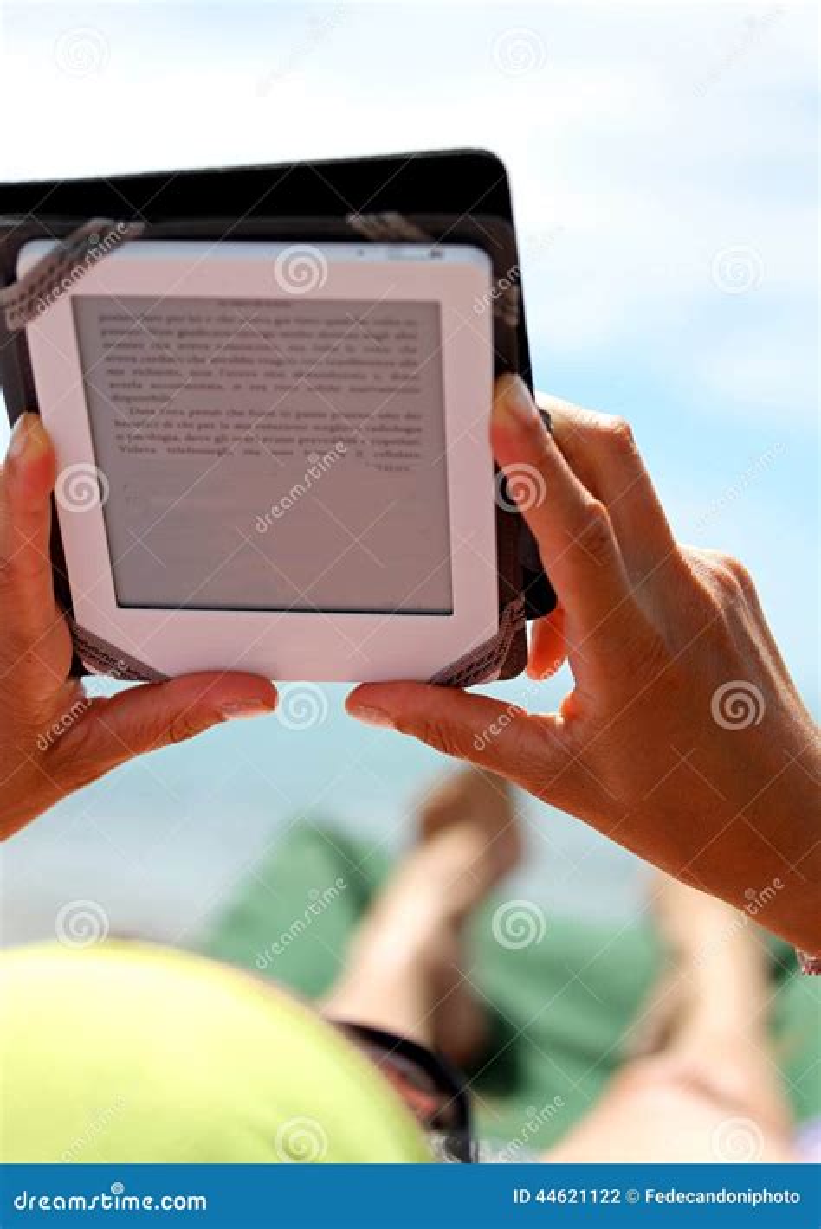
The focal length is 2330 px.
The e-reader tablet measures 12 cm across.
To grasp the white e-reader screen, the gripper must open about 9 cm.
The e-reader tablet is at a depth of 56 cm.
